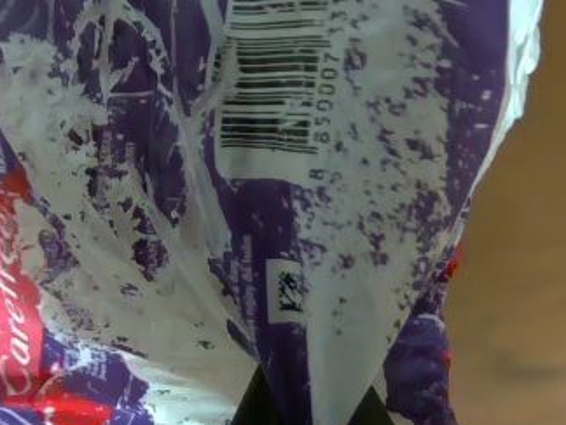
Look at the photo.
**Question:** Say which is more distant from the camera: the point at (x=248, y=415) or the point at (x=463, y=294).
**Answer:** The point at (x=463, y=294).

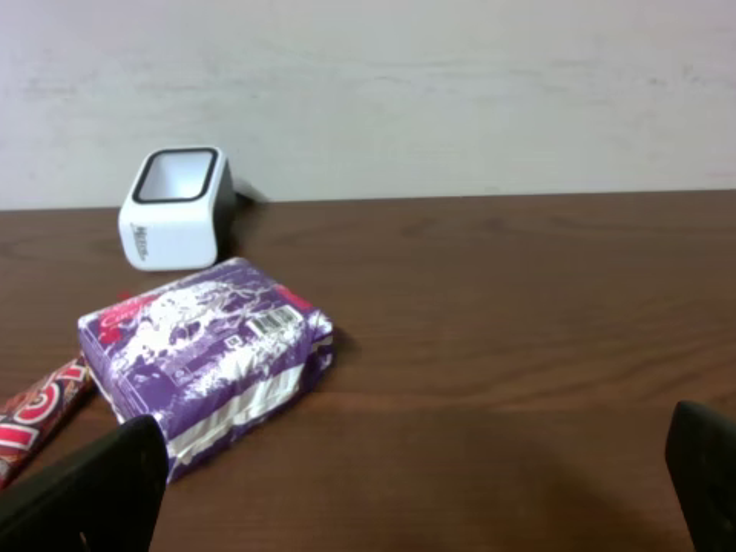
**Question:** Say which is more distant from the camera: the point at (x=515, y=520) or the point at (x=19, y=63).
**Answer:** The point at (x=19, y=63).

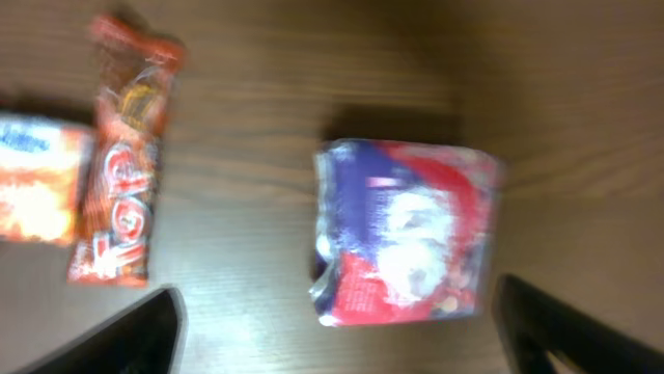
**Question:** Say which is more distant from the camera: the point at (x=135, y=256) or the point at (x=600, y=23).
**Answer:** The point at (x=600, y=23).

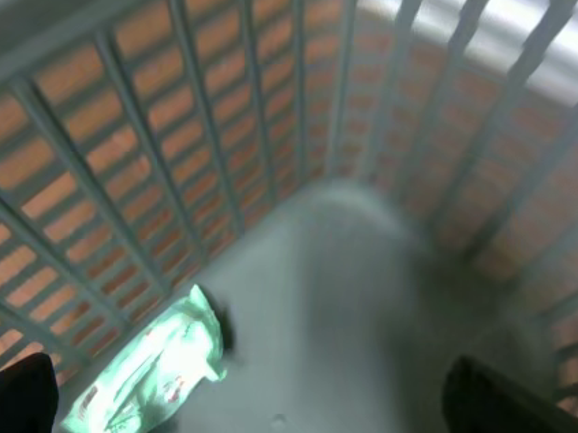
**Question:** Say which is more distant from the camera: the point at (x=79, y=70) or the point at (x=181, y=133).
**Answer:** The point at (x=181, y=133).

